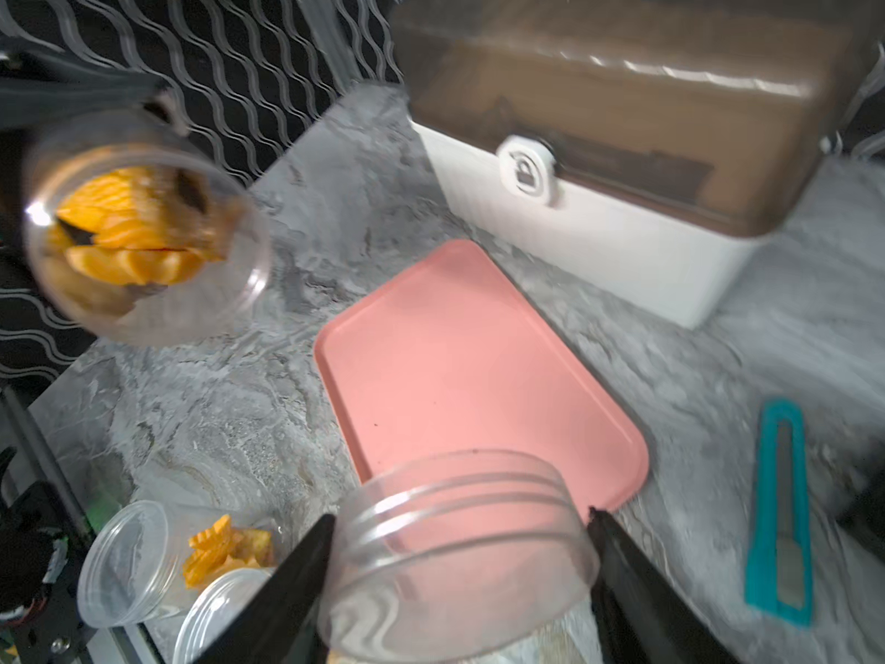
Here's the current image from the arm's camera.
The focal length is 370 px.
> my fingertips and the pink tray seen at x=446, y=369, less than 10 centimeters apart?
no
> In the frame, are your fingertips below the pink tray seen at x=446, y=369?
yes
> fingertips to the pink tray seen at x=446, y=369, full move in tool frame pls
left: 2.2 centimeters; down: 11.8 centimeters; forward: 25.6 centimeters
